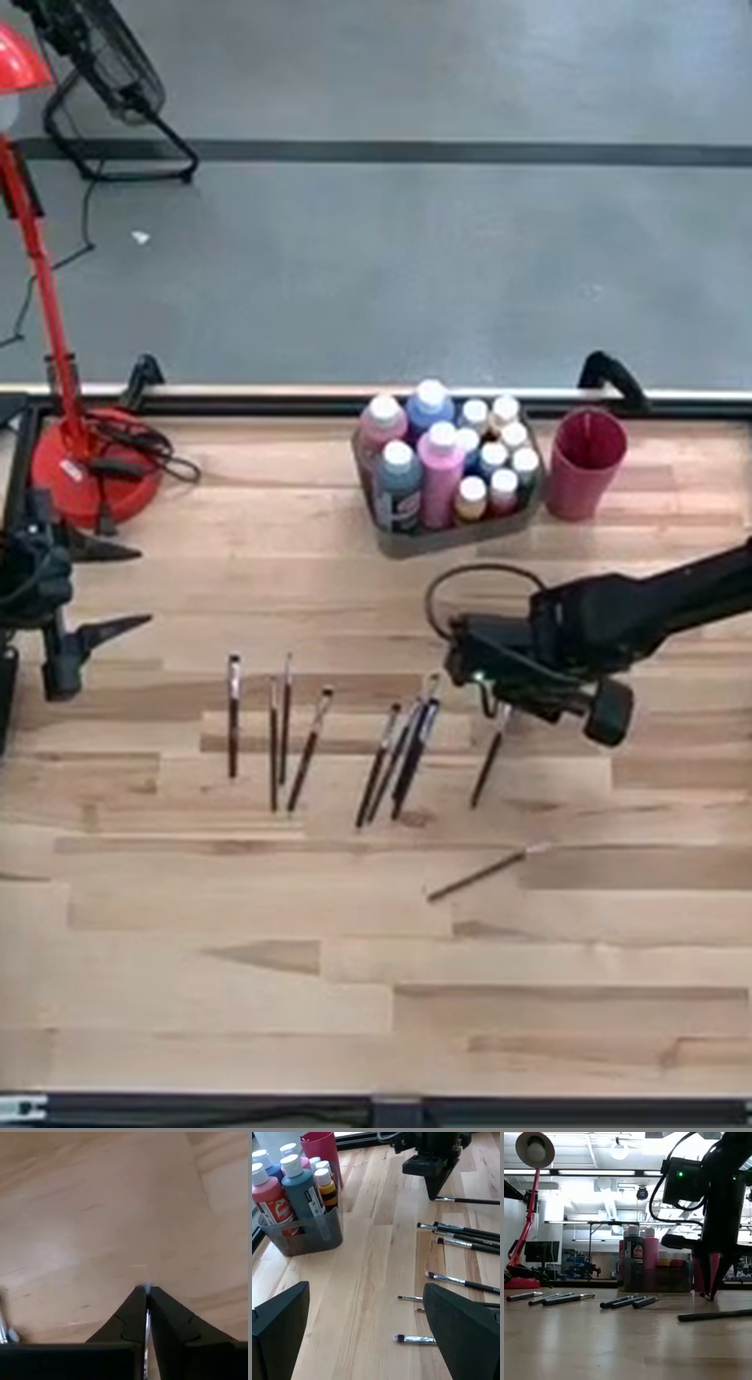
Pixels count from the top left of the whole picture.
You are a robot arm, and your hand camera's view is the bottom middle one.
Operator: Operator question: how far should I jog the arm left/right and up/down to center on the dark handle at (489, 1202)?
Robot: 24.7 centimeters right / 1.3 centimeters up
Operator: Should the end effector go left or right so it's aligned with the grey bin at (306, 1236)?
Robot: left
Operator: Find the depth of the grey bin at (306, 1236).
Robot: 38.6 centimeters
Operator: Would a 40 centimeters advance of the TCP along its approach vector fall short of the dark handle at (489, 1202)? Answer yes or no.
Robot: no
